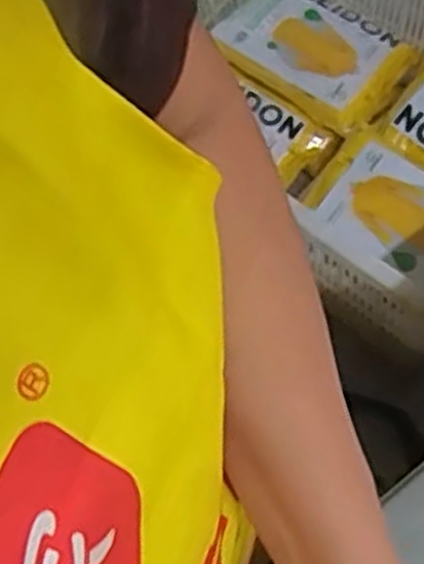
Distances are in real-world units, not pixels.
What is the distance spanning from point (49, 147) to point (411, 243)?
1.038 meters

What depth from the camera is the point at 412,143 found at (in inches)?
49.67

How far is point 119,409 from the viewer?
0.745 feet

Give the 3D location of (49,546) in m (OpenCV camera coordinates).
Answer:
(-0.041, 0.067, 0.209)

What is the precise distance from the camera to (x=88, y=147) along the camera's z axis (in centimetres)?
20.9

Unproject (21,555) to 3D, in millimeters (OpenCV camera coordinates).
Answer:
(-46, 66, 200)

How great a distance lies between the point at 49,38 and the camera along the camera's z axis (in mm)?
197

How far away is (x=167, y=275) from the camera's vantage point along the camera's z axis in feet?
0.788

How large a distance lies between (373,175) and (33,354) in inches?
42.71

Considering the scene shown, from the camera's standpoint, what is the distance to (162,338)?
24.0cm

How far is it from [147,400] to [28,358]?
0.050 metres

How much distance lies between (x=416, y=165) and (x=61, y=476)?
1.101 m

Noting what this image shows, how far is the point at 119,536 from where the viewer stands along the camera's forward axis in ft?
0.763

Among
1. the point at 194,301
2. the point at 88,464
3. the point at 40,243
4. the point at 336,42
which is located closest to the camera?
the point at 40,243

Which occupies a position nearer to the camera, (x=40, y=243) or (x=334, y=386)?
(x=40, y=243)

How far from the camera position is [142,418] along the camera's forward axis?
0.775ft

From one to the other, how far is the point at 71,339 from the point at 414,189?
106.1 cm

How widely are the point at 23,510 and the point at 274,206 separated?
0.570ft

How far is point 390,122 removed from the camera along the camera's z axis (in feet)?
4.249

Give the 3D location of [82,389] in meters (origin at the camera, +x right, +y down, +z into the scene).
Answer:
(-0.033, 0.028, 0.213)

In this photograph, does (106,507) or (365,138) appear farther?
(365,138)

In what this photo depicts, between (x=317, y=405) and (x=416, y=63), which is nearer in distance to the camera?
(x=317, y=405)

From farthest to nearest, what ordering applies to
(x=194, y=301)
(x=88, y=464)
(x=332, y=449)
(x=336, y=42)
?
(x=336, y=42)
(x=332, y=449)
(x=194, y=301)
(x=88, y=464)
